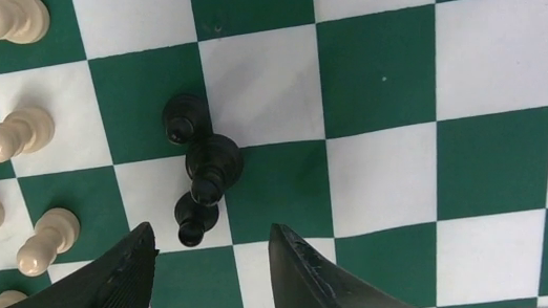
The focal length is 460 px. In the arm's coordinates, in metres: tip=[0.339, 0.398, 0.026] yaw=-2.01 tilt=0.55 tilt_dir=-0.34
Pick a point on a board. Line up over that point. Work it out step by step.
Board: pixel (385, 78)
Going straight down, the gripper lands at: (214, 223)
Gap right in the image ≈ 0.055 m
Gap up in the image ≈ 0.048 m
Image right, in the arm's axes = (cos(yaw), sin(yaw)) = (cos(-2.01), sin(-2.01)) = (-0.425, -0.905)
Image up, in the arm's axes = (-sin(yaw), cos(yaw)) = (0.905, -0.425)
Move = gap right * image right + gap up * image up = 0.055 * (-0.425, -0.905) + 0.048 * (0.905, -0.425) = (0.020, -0.070) m
Target = tip + move = (0.339, 0.398) + (0.020, -0.070) = (0.359, 0.328) m
Distance to move = sqrt(0.020^2 + (-0.070)^2) = 0.073 m
Lined up to begin with (within 0.02 m)? 0.073 >= 0.02, so no
